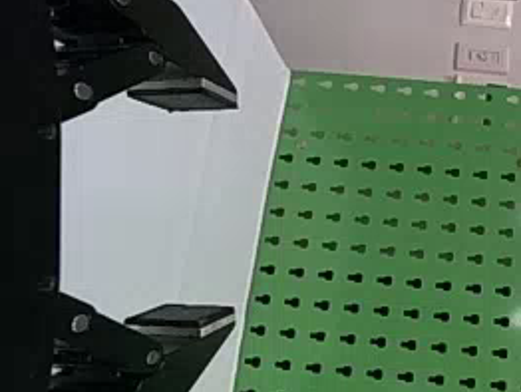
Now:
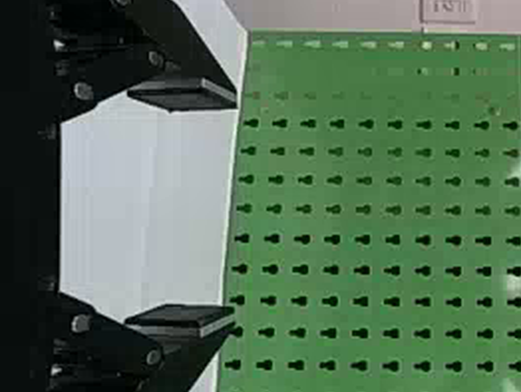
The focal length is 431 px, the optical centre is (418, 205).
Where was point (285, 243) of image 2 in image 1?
[309, 276]
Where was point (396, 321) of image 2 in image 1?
[411, 364]
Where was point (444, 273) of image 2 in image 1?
[462, 320]
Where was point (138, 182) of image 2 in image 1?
[181, 214]
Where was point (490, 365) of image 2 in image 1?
out of view
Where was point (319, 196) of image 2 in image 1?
[345, 234]
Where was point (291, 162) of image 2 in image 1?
[321, 198]
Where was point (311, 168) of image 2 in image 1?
[339, 206]
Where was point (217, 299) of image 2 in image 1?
[239, 327]
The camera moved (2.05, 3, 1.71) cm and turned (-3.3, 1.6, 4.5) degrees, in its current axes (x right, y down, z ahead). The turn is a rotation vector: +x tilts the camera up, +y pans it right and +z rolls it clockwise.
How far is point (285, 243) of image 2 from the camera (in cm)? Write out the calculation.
In image 1: (309, 276)
Lens distortion: small
Corrected for the turn = (309, 276) rotated by (3.3, -1.6, -4.5) degrees = (302, 260)
Shift in x = 302 - 285 = 17 px
Pixels from centre = 302 - 418 = -116 px
Depth = (focal length * move right - pixels from centre * move ahead) / shift = (431 * 2.05 - (-116) * 1.71) / 17 = (883.55 - (-198.36)) / 17 = 1081.91 / 17 = 63.6 cm
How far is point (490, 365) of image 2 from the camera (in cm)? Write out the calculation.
In image 1: out of view, so can't triangulate
Estimated depth ~ 63.1 cm
